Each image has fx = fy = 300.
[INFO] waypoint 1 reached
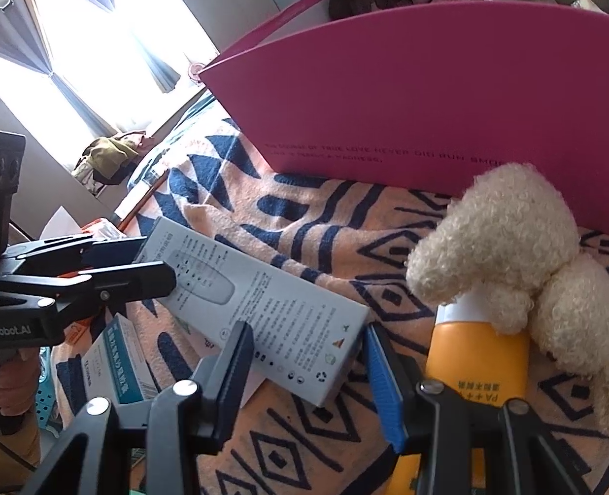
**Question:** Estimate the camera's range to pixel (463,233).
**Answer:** 3 inches

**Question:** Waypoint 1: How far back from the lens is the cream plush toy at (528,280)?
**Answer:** 3 inches

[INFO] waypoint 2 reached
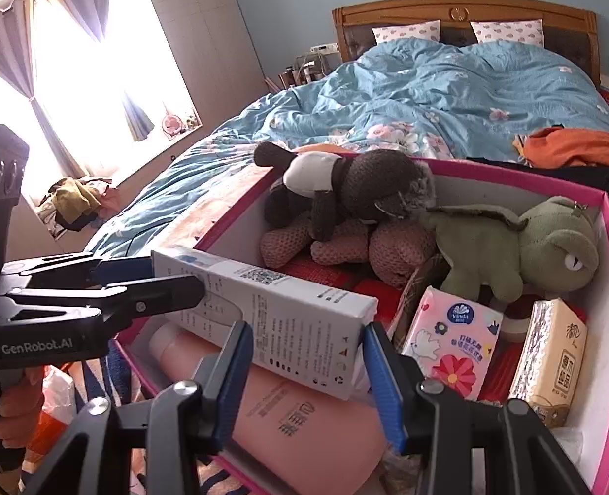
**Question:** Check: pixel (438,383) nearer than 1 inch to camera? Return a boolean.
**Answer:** false

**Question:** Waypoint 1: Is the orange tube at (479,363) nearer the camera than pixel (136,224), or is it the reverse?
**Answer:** the orange tube at (479,363)

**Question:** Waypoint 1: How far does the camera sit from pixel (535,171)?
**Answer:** 3 inches

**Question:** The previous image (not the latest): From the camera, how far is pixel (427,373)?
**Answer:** 4 inches

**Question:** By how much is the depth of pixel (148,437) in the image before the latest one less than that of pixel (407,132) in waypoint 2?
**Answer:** 25 inches

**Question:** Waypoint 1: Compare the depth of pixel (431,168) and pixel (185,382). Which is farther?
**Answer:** pixel (431,168)

